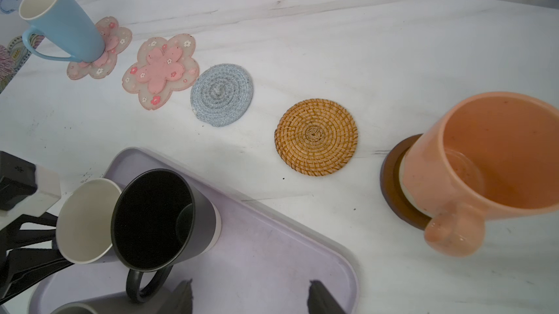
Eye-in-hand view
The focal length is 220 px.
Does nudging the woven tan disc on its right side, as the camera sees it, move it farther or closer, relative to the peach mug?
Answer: Farther
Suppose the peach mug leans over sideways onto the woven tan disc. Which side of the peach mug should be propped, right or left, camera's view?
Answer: Left
